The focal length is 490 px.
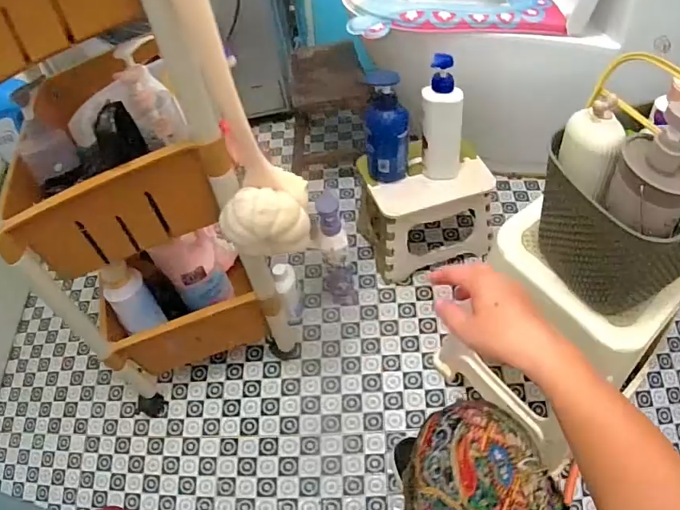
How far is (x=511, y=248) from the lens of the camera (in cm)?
59.6

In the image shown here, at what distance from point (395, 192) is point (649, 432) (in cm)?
66.4

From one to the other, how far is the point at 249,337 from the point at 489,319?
0.663m

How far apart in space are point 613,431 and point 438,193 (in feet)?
2.124

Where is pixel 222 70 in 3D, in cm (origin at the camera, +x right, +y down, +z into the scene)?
(-10.9, -17.7, 43.5)

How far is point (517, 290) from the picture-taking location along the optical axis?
1.223 feet

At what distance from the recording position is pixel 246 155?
532 millimetres

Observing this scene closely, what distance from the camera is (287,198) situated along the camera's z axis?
543 mm

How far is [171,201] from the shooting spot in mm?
581

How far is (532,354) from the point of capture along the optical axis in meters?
0.333

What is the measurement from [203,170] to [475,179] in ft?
1.780

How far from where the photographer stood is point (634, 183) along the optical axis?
382mm

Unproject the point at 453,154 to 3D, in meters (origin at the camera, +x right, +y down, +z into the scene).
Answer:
(0.200, -0.184, 0.860)

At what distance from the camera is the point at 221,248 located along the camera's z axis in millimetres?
885

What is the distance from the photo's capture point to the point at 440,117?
78.6 centimetres

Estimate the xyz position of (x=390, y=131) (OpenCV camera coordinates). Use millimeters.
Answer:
(85, -213, 822)
